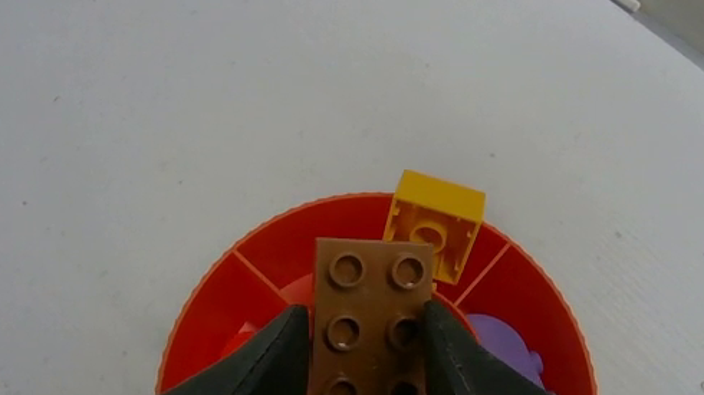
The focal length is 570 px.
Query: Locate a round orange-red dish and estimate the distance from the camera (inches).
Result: (227,310), 8.5 inches
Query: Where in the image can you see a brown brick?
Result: (371,354)
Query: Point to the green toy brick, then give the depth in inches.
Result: I'd need a view that shows the green toy brick, and this one doesn't.
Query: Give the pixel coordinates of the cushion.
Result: This photo doesn't show any cushion.
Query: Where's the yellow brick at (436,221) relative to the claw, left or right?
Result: The answer is right.
